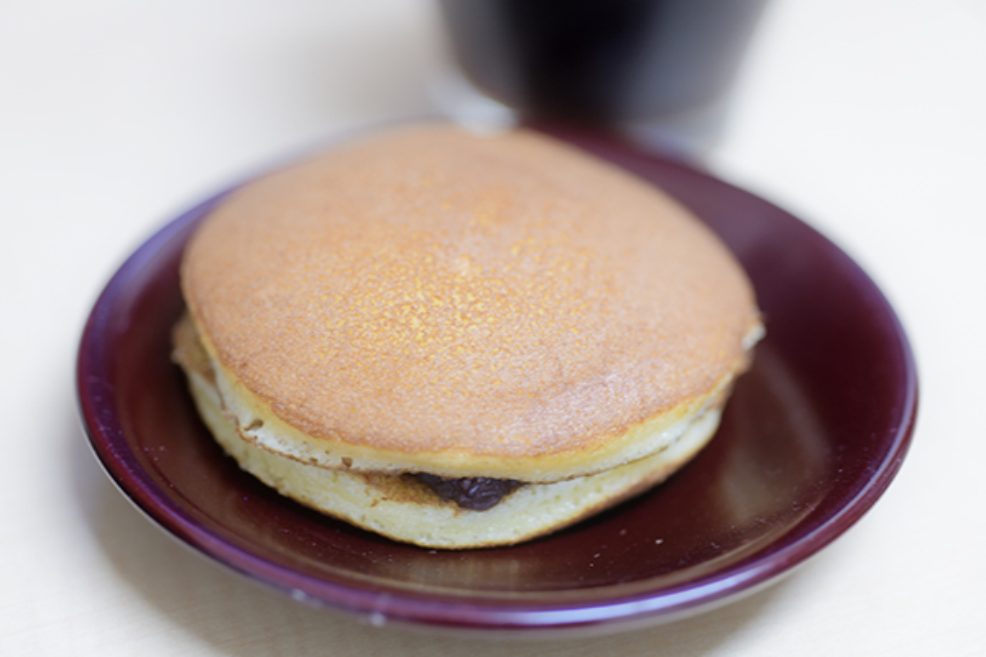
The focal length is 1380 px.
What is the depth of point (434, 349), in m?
0.224
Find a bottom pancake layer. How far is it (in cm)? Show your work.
Pixel: (424, 505)
Edge pixels: (217, 441), (681, 465)
Apparent size = √((681 − 217)² + (465 − 441)²) = 465 px
Real size ≈ 7.7 cm
Depth = focal length × real size ÷ apparent size = 1380 × 7.7 ÷ 465 = 22.9 cm
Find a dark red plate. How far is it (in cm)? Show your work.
Pixel: (603, 562)
Edge pixels: (110, 477), (912, 424)
Apparent size = √((912 − 110)² + (477 − 424)²) = 804 px
Real size ≈ 13.6 cm
Depth = focal length × real size ÷ apparent size = 1380 × 13.6 ÷ 804 = 23.3 cm
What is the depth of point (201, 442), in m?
0.243
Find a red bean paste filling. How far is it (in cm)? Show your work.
Pixel: (469, 490)
Edge pixels: (411, 475), (520, 485)
Apparent size = √((520 − 411)² + (485 − 475)²) = 109 px
Real size ≈ 1.8 cm
Depth = focal length × real size ÷ apparent size = 1380 × 1.8 ÷ 109 = 22.8 cm
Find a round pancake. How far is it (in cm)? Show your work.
Pixel: (464, 307)
Edge pixels: (183, 288), (755, 322)
Apparent size = √((755 − 183)² + (322 − 288)²) = 573 px
Real size ≈ 9.8 cm
Depth = focal length × real size ÷ apparent size = 1380 × 9.8 ÷ 573 = 23.6 cm
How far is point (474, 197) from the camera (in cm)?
25.0
